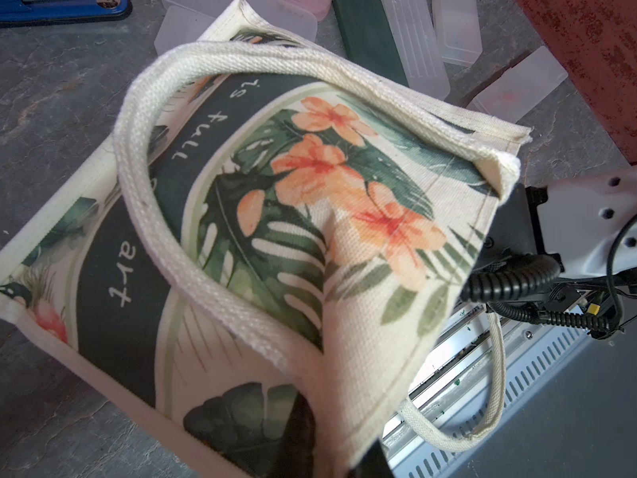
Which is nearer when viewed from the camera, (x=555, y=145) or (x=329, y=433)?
(x=329, y=433)

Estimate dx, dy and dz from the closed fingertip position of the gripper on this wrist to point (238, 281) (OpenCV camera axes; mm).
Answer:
(-35, -34, 13)

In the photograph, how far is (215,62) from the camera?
161mm

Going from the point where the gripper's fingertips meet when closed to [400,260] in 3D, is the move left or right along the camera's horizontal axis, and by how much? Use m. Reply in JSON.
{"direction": "right", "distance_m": 0.025}

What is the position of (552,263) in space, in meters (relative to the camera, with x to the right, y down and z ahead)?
(0.126, 0.012, 0.140)

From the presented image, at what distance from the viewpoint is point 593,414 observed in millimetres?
348

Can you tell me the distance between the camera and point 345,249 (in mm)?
93

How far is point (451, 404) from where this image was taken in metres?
0.32

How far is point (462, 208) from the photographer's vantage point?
114 mm

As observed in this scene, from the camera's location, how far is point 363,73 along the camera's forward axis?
0.14 metres

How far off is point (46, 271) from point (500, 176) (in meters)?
0.27

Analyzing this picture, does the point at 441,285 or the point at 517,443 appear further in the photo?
the point at 517,443

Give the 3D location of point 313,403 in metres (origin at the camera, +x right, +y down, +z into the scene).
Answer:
(-0.001, 0.046, 0.081)

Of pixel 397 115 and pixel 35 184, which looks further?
pixel 35 184

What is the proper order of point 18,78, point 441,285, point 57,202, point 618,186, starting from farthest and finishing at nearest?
point 18,78, point 57,202, point 618,186, point 441,285

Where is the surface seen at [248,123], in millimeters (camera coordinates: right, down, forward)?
(-36, -57, 141)

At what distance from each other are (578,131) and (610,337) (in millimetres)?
325

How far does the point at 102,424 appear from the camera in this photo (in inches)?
10.53

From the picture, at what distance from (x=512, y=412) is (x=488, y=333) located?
9.2 centimetres

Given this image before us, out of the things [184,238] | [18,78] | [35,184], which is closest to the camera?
[184,238]

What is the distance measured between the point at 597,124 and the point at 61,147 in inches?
32.48

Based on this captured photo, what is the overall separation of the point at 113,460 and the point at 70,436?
1.79 inches

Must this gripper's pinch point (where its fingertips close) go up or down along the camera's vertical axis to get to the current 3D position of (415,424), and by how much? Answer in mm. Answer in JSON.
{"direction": "down", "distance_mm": 147}

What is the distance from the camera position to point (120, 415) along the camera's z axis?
0.27 meters

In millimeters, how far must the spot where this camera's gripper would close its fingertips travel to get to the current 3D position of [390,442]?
278

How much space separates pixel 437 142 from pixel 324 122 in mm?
56

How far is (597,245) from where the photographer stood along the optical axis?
5.78 inches
